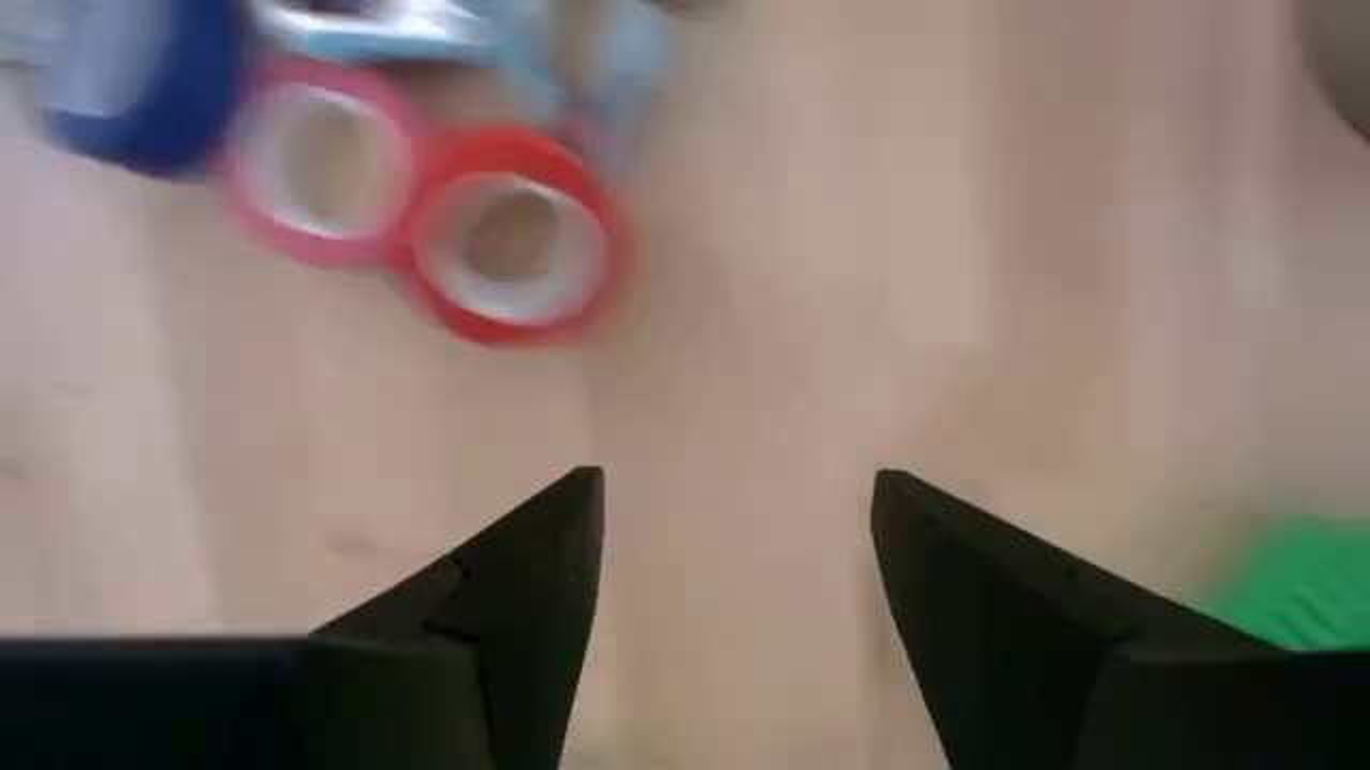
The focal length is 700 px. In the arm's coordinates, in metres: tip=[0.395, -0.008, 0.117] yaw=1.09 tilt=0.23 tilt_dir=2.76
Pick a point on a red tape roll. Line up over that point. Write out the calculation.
Red tape roll: pixel (497, 161)
Where the gripper would land: (722, 392)
Gap right in the image: about -0.064 m
Gap up in the image: about 0.068 m
Image right, in the arm's axes = (cos(yaw), sin(yaw)) = (cos(1.09), sin(1.09)) = (0.462, 0.887)
Image up, in the arm's axes = (-sin(yaw), cos(yaw)) = (-0.887, 0.462)
Move = gap right * image right + gap up * image up = -0.064 * (0.462, 0.887) + 0.068 * (-0.887, 0.462) = (-0.090, -0.025) m
New position = tip + move = (0.395, -0.008) + (-0.090, -0.025) = (0.305, -0.033) m
Length of the move = sqrt((-0.090)^2 + (-0.025)^2) = 0.093 m
Lined up to begin with (within 0.02 m)? 0.093 >= 0.02, so no
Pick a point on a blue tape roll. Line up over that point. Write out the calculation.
Blue tape roll: pixel (140, 78)
Where the gripper would land: (722, 392)
Gap right in the image: about -0.156 m
Gap up in the image: about 0.089 m
Image right, in the arm's axes = (cos(yaw), sin(yaw)) = (cos(1.09), sin(1.09)) = (0.462, 0.887)
Image up, in the arm's axes = (-sin(yaw), cos(yaw)) = (-0.887, 0.462)
Move = gap right * image right + gap up * image up = -0.156 * (0.462, 0.887) + 0.089 * (-0.887, 0.462) = (-0.151, -0.097) m
New position = tip + move = (0.395, -0.008) + (-0.151, -0.097) = (0.244, -0.105) m
Length of the move = sqrt((-0.151)^2 + (-0.097)^2) = 0.179 m
Lined up to begin with (within 0.02 m)? 0.179 >= 0.02, so no
